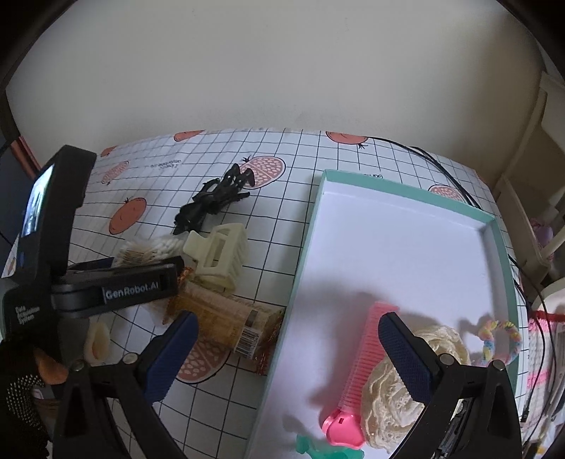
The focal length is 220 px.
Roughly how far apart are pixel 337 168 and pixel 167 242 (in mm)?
216

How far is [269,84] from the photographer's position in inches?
11.57

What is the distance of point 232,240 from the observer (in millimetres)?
173

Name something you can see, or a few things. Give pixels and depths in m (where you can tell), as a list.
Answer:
- table (282, 169): 0.263 m
- pastel ring (501, 339)
- teal-rimmed tray (498, 247)
- barcode (247, 342): 0.134 m
- pink comb (367, 357): 0.125 m

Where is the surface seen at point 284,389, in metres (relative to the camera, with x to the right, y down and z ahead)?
(-0.002, 0.104, 0.136)

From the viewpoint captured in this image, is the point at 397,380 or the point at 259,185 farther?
the point at 259,185

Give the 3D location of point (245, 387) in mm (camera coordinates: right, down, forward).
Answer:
(-32, 106, 139)

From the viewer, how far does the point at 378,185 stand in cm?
21.0

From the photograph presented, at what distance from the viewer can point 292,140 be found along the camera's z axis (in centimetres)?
30.0

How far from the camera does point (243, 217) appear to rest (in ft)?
0.737

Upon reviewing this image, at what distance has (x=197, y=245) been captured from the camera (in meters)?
0.178

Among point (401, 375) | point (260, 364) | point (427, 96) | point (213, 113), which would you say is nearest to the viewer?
point (401, 375)

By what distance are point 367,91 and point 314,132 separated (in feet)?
0.390

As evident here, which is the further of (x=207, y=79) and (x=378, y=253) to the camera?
(x=207, y=79)

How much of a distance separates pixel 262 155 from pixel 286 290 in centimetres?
19.9

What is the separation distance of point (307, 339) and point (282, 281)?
0.177ft

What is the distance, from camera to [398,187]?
20.4 centimetres

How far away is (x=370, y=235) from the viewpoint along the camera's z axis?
0.657 ft
